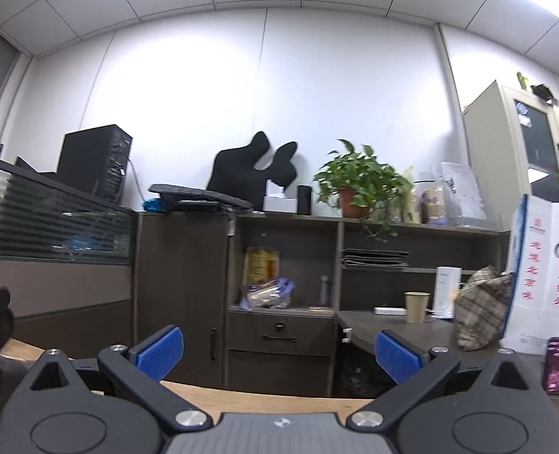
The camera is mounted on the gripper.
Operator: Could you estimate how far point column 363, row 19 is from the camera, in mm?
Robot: 1650 millimeters
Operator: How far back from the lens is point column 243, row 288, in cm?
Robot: 118.1 centimeters
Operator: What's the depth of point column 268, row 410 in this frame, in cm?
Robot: 33.2 centimeters
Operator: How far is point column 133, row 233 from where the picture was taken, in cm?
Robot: 114.9 centimeters
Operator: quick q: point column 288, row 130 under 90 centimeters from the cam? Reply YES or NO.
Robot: NO
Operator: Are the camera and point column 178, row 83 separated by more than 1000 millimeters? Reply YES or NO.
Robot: YES
